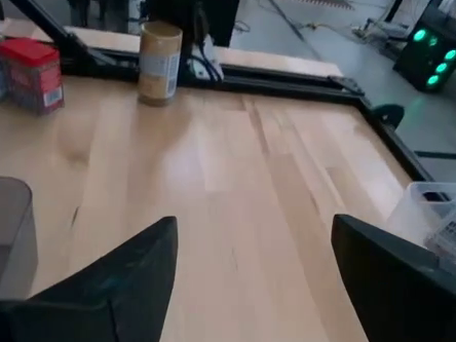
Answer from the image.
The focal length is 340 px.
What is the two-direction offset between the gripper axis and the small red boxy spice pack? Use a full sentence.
For the TCP to aim directly at the small red boxy spice pack, the required in-plane correction is 242 millimeters to the left and 47 millimeters up.
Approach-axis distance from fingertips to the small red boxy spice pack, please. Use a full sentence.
The small red boxy spice pack lies ahead of the gripper tips, along the gripper axis, by 332 millimeters.
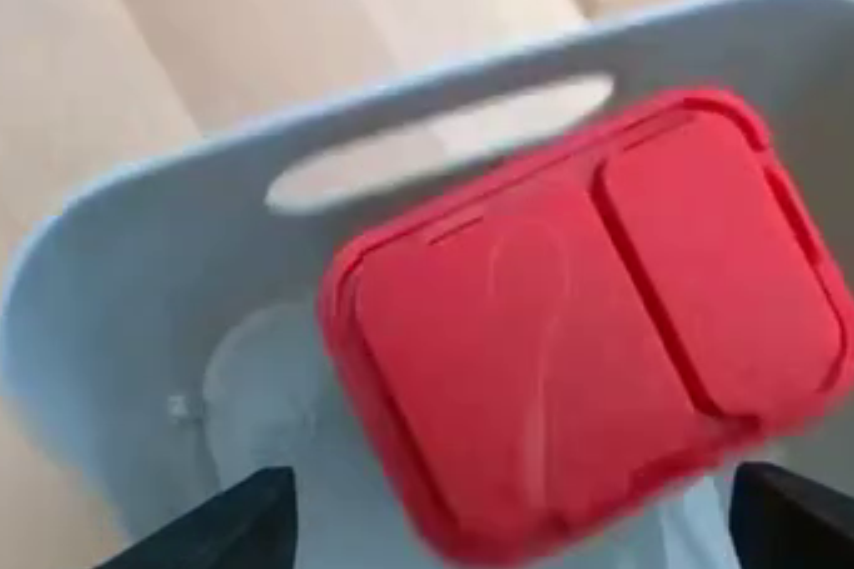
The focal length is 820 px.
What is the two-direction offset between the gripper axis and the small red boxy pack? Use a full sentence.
For the TCP to aim directly at the small red boxy pack, the required in-plane correction is 9 millimeters to the right and 23 millimeters up.
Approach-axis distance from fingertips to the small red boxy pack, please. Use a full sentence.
The small red boxy pack lies ahead of the gripper tips, along the gripper axis, by 5 millimeters.
